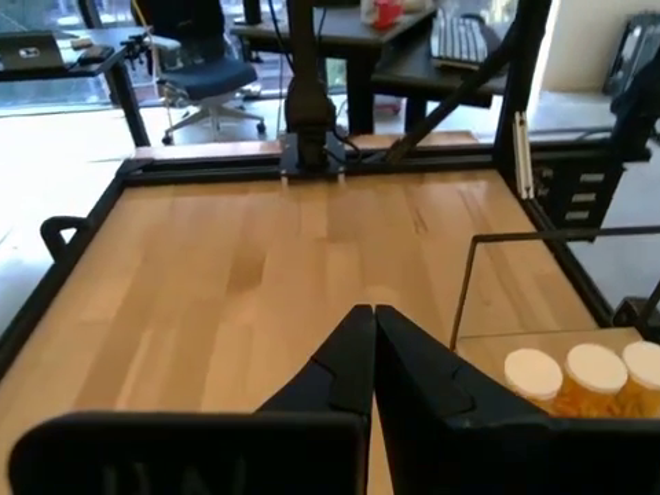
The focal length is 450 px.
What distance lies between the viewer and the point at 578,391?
361mm

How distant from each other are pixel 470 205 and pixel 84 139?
3.462 m

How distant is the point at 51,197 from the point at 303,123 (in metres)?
2.580

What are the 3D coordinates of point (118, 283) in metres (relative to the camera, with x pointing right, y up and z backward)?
(-0.305, -0.053, -0.643)

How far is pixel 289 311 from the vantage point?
585 mm

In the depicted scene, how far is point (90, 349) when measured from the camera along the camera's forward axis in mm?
548

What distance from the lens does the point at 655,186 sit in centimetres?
266.2

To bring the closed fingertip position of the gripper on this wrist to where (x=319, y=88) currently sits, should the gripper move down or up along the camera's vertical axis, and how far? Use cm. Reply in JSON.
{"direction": "up", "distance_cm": 28.7}

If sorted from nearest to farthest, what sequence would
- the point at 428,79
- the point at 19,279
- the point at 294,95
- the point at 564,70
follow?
the point at 294,95
the point at 428,79
the point at 19,279
the point at 564,70

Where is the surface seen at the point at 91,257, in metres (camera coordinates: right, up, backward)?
(-0.374, -0.016, -0.695)

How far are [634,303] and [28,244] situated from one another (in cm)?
270.7

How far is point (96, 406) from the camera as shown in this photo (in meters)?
0.486

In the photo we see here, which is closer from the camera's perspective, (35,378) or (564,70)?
(35,378)

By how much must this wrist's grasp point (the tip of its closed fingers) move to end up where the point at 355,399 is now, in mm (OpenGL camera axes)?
(-7, -1, 47)

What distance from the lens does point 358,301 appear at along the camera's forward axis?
0.593 meters

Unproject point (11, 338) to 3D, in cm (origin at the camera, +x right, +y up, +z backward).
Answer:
(-39.2, -11.3, -54.4)

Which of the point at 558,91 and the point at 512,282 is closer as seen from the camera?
the point at 512,282

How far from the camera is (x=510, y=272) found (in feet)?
2.044

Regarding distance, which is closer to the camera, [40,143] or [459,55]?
[459,55]

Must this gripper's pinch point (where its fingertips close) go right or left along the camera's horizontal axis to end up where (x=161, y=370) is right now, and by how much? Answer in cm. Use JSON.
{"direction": "left", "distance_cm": 20.8}

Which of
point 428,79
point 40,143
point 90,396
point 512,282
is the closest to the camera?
point 90,396

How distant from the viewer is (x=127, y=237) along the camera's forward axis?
73.5 cm

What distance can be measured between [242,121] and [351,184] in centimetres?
263.6

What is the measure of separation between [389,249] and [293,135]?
36.6 cm

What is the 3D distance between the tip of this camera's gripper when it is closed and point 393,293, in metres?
0.500

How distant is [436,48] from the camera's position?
1141mm

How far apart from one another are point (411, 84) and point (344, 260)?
0.635 metres
